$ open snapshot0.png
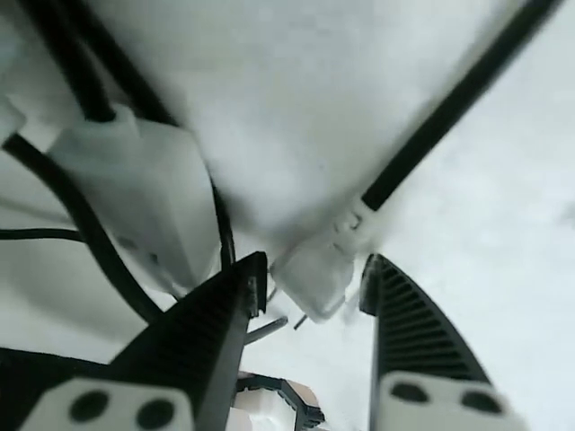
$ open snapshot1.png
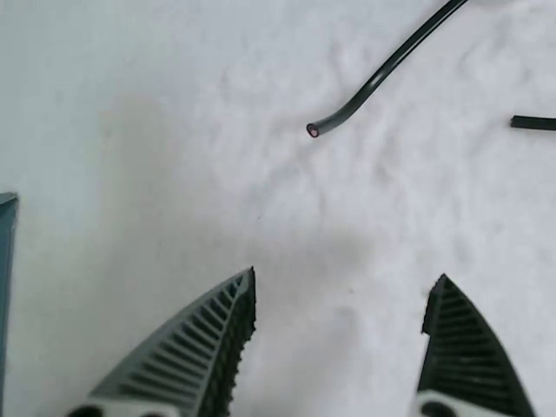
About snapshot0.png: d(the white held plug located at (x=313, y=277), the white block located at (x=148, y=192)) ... 54 millimetres.
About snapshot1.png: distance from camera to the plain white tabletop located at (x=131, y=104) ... 176 millimetres.
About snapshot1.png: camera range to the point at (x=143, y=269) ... 164 millimetres.
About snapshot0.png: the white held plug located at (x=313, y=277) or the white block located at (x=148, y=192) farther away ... The white held plug.
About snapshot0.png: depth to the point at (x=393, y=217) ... 109 millimetres.
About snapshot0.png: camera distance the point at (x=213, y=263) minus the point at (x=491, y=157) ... 29 millimetres.
